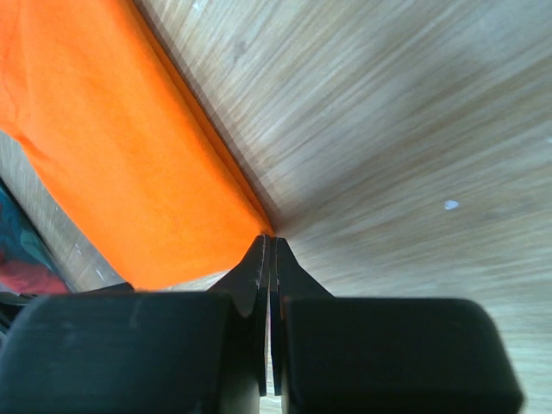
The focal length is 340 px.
Which of these two is further from the camera: the spot at pixel (x=483, y=217), the spot at pixel (x=348, y=163)? Reply in plain English.
Answer:
Between the spot at pixel (x=348, y=163) and the spot at pixel (x=483, y=217), the one that lies farther from the camera is the spot at pixel (x=348, y=163).
Give me the range from the camera to the spot at pixel (x=73, y=385). Give it in metres. Reply in plain English.
Answer:
The camera is separated from the spot at pixel (x=73, y=385) by 0.03 m.
Tell me the distance from the viewpoint to the spot at pixel (x=480, y=260). Give it in metres. Reply in plain English.
Answer:
Along the camera's viewing axis, the spot at pixel (x=480, y=260) is 0.11 m out.
